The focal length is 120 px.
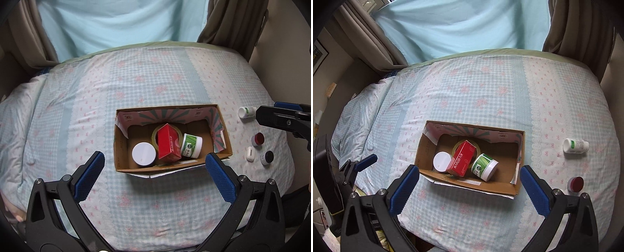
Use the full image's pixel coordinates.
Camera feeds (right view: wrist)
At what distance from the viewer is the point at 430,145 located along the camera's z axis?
0.412 m

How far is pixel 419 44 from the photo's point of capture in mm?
785

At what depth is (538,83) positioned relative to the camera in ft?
1.380

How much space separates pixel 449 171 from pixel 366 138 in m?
0.767

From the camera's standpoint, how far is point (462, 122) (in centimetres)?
46.1

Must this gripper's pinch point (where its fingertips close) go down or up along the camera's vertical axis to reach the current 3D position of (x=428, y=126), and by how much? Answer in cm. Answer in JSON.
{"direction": "up", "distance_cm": 5.6}

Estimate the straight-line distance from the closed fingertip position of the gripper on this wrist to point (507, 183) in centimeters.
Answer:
25.6

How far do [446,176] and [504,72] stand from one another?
500 millimetres

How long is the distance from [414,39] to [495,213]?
1.293 metres

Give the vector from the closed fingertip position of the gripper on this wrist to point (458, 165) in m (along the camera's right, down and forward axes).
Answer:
(-0.027, 0.051, 0.183)

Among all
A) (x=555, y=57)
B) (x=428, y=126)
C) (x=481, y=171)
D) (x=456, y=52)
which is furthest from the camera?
(x=456, y=52)

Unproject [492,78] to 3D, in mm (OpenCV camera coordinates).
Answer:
(110, -247, 497)

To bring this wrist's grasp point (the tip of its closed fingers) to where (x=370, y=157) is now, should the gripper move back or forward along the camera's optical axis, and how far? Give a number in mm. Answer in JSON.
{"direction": "forward", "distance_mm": 40}

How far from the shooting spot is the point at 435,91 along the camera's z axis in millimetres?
572

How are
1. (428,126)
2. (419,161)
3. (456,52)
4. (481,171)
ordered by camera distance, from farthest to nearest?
(456,52) → (428,126) → (419,161) → (481,171)

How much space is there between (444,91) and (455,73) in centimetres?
13.4

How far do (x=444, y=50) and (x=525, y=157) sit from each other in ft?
3.343

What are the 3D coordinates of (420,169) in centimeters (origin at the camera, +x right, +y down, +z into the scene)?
(-15.9, 12.2, 36.4)

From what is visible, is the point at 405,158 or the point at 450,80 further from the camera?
the point at 450,80

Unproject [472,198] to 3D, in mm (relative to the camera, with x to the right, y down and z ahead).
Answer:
(13, 216, 351)

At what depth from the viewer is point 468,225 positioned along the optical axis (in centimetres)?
31.2

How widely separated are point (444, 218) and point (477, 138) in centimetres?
32.0

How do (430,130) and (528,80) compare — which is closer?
(430,130)

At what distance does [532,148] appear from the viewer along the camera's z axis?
35.4 cm

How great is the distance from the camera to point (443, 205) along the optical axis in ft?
1.190

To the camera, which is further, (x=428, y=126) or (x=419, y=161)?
(x=428, y=126)

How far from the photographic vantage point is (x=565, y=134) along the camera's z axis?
1.069 feet
